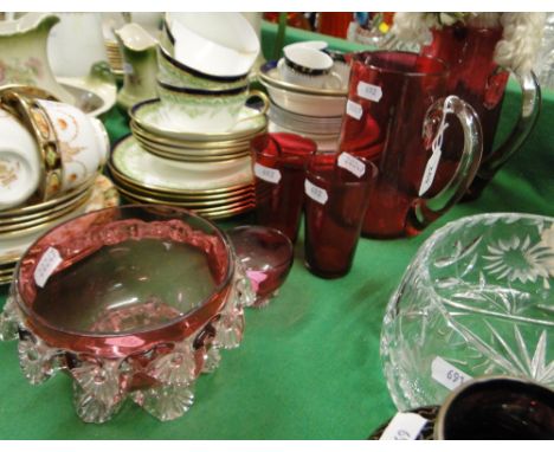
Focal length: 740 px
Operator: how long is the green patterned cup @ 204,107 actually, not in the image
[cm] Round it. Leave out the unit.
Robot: 12
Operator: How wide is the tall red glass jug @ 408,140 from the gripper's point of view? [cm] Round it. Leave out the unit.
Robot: 19
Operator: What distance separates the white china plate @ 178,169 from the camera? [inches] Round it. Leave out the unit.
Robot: 33
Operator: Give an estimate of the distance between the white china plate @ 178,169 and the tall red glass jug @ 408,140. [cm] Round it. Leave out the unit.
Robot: 26
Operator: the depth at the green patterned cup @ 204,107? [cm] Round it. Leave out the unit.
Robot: 80
